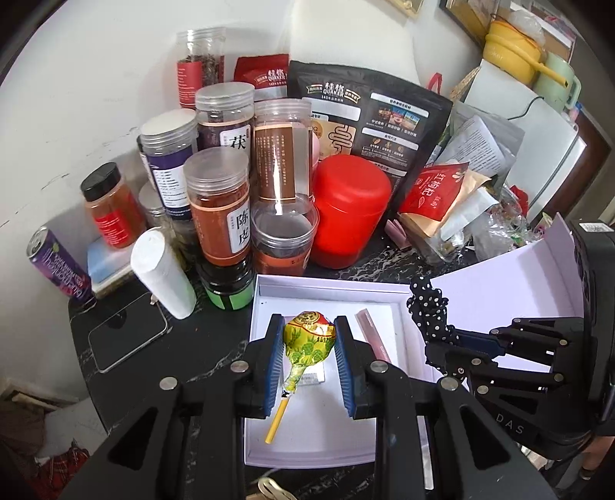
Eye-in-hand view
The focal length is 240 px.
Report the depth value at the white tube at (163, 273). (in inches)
Around 8.1in.
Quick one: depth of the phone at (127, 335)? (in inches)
Looks like 9.9in.
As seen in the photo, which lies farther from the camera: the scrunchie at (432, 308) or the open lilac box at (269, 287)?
Farther: the open lilac box
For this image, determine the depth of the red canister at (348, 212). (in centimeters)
Close to 26.5cm.
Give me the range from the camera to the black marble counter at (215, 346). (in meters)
Around 0.277m.
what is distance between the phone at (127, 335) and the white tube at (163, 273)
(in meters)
Roughly 0.152m in a straight line.
